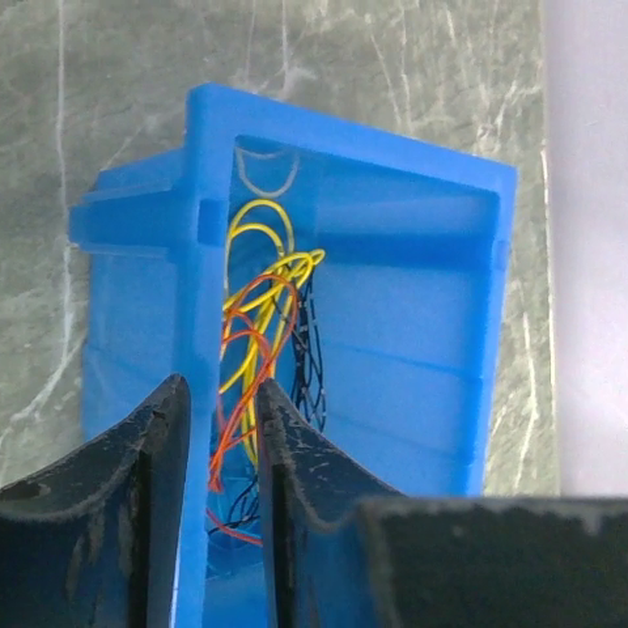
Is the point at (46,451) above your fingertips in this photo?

No.

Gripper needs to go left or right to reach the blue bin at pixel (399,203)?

Right.

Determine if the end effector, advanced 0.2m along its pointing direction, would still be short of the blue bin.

No.

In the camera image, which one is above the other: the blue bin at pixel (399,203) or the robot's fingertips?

The blue bin at pixel (399,203).

